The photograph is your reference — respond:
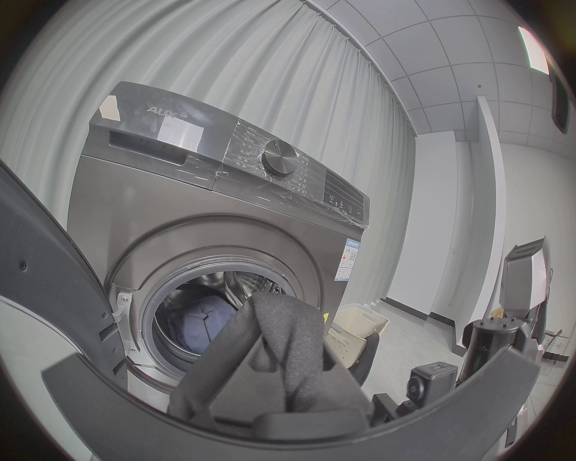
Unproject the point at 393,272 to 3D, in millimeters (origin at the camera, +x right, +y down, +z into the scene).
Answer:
(1557, 636, 1991)

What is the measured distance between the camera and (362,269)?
1.447 meters

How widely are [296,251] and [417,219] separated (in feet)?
8.236

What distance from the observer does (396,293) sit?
6.372 ft

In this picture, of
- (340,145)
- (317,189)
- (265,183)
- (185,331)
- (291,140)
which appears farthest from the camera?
(340,145)

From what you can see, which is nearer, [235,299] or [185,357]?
[185,357]

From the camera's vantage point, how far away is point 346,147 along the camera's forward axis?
1073 millimetres

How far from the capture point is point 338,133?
3.320 feet

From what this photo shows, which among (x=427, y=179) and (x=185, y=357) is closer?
(x=185, y=357)

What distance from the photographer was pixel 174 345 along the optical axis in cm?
26.1

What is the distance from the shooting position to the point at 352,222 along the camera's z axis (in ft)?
1.144

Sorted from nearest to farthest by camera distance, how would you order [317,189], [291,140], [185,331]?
1. [317,189]
2. [185,331]
3. [291,140]

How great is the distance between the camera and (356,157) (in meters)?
1.142

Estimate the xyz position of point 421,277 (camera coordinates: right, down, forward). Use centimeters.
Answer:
(186.1, 66.6, 171.6)

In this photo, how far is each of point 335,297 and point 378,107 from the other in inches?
78.27

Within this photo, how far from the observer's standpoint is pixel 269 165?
21.6cm

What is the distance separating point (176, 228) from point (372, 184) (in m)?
1.522

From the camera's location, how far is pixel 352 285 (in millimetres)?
1398

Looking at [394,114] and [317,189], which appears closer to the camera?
[317,189]

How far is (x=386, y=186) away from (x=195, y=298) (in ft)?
6.043

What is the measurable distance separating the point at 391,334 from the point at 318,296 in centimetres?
145.6

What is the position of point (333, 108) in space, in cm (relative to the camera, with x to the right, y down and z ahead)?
(33.9, -90.8, 96.5)

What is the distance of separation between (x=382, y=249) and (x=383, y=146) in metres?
1.154
